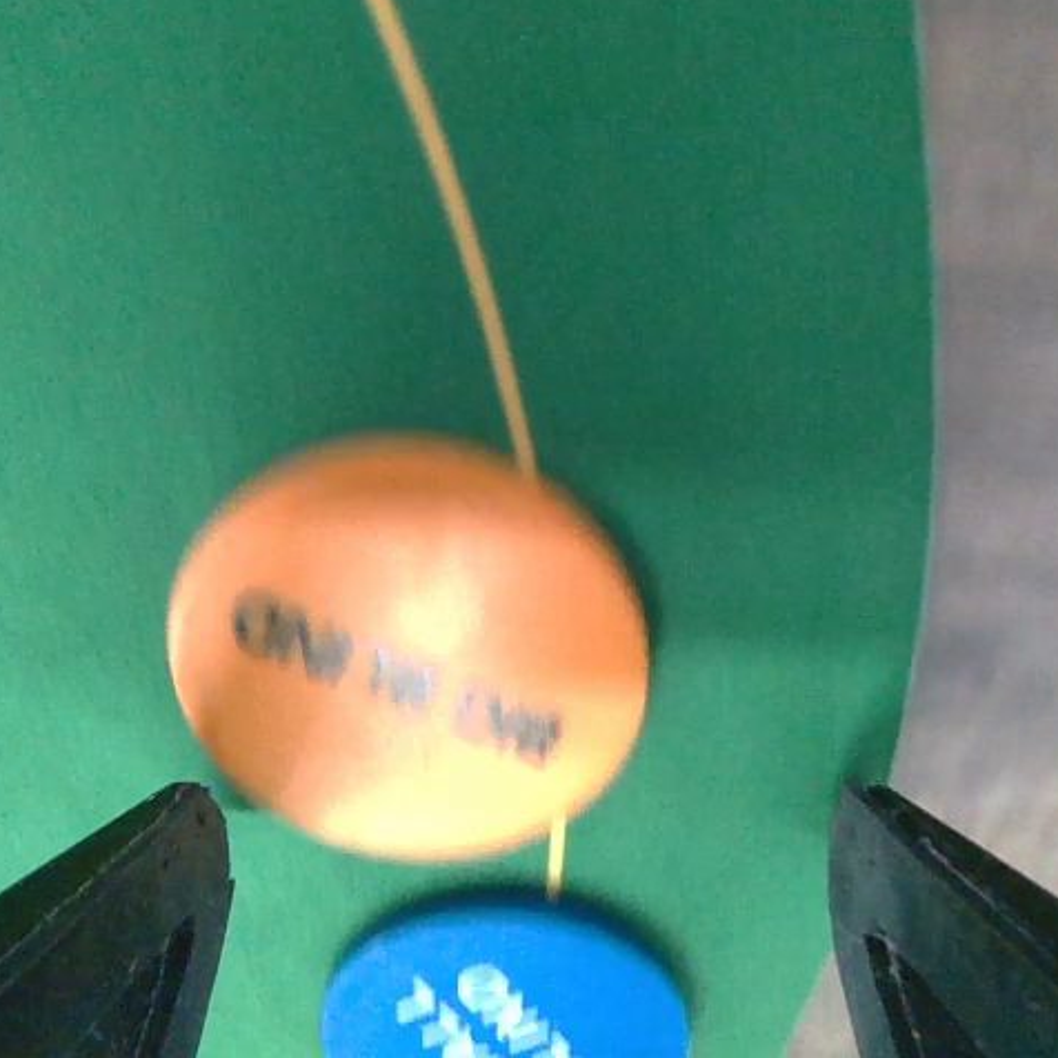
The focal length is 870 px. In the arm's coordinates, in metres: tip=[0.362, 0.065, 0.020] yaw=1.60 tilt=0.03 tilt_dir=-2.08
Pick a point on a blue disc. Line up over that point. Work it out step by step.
Blue disc: pixel (492, 979)
Spot straight below the gripper: (530, 837)
Gap right in the picture ~ -0.005 m
Gap up in the picture ~ -0.026 m
Picture right, in the arm's axes = (cos(yaw), sin(yaw)) = (cos(1.60), sin(1.60)) = (-0.029, 1.000)
Picture up, in the arm's axes = (-sin(yaw), cos(yaw)) = (-1.000, -0.029)
Move = gap right * picture right + gap up * picture up = -0.005 * (-0.029, 1.000) + (-0.026) * (-1.000, -0.029) = (0.026, -0.004) m
New position = tip + move = (0.362, 0.065) + (0.026, -0.004) = (0.388, 0.061) m
Length of the move = sqrt(0.026**2 + (-0.004)**2) = 0.026 m
Lined up already (within 0.02 m)? 0.026 >= 0.02, so no
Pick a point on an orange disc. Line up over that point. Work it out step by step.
Orange disc: pixel (410, 641)
Spot straight below the gripper: (530, 837)
Gap right in the picture ~ -0.011 m
Gap up in the picture ~ 0.025 m
Picture right, in the arm's axes = (cos(yaw), sin(yaw)) = (cos(1.60), sin(1.60)) = (-0.029, 1.000)
Picture up, in the arm's axes = (-sin(yaw), cos(yaw)) = (-1.000, -0.029)
Move = gap right * picture right + gap up * picture up = -0.011 * (-0.029, 1.000) + 0.025 * (-1.000, -0.029) = (-0.025, -0.012) m
New position = tip + move = (0.362, 0.065) + (-0.025, -0.012) = (0.337, 0.053) m
Length of the move = sqrt((-0.025)**2 + (-0.012)**2) = 0.028 m
Lined up already (within 0.02 m)? 0.028 >= 0.02, so no
